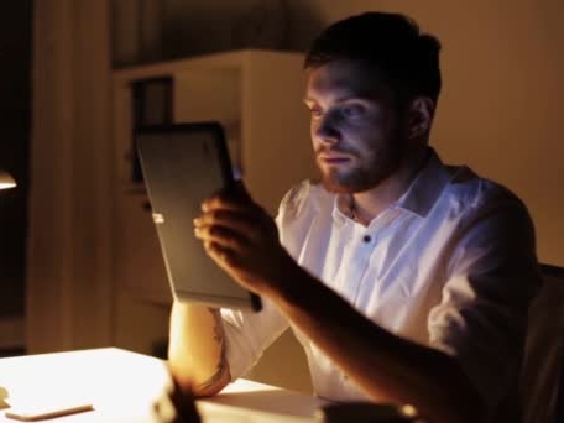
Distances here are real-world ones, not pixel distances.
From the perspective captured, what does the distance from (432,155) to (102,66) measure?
2.04 m

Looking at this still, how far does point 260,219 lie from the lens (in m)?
1.33

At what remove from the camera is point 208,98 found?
10.9ft

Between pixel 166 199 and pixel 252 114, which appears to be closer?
pixel 166 199

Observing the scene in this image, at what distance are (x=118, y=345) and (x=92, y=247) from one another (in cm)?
37

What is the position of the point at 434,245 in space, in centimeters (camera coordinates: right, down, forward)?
(26, 6, 170)

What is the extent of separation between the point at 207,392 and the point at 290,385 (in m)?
1.34

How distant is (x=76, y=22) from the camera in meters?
3.55

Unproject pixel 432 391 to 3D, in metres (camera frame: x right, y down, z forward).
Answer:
(0.20, 0.24, 1.35)

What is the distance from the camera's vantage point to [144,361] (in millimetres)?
2049

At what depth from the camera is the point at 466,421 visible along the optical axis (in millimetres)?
1369

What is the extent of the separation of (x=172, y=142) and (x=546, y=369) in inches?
27.3

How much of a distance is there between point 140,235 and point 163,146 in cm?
202

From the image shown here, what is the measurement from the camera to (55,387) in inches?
71.0

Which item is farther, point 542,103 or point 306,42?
point 306,42

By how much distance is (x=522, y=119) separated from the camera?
8.74ft

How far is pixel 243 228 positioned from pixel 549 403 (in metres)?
0.62

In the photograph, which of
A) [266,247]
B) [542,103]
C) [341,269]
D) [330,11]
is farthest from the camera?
[330,11]

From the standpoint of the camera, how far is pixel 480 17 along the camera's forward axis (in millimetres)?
2776

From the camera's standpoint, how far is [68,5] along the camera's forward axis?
3514mm

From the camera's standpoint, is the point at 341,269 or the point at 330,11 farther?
the point at 330,11

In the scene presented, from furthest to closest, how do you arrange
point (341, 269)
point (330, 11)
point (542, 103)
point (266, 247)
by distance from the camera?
point (330, 11)
point (542, 103)
point (341, 269)
point (266, 247)

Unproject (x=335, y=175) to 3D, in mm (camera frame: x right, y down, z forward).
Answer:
(92, -62, 1730)
